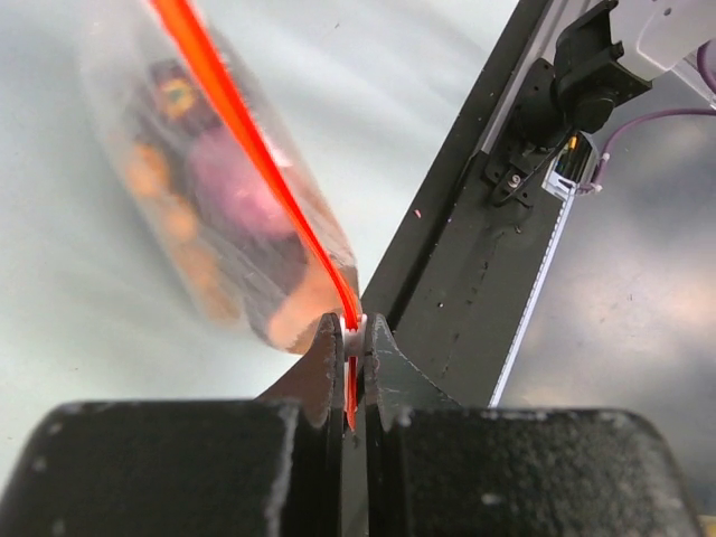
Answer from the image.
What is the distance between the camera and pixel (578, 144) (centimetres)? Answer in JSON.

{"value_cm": 53.4}

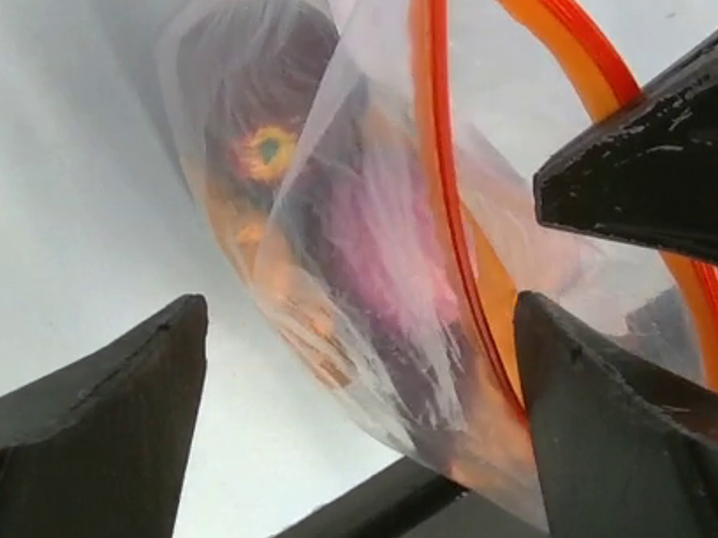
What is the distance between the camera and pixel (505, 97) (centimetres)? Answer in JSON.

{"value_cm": 40.2}

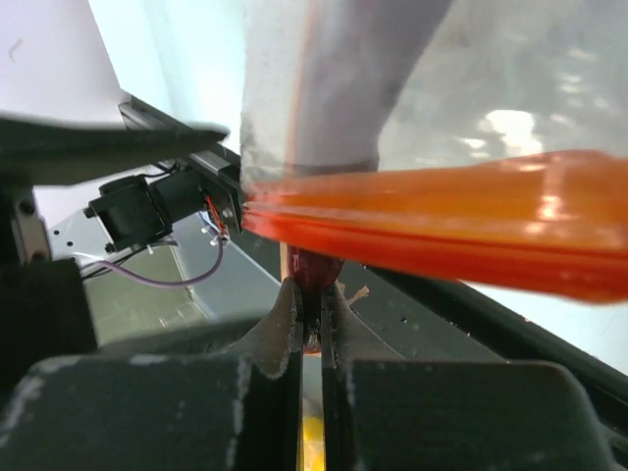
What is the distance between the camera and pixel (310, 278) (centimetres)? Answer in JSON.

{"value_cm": 12.8}

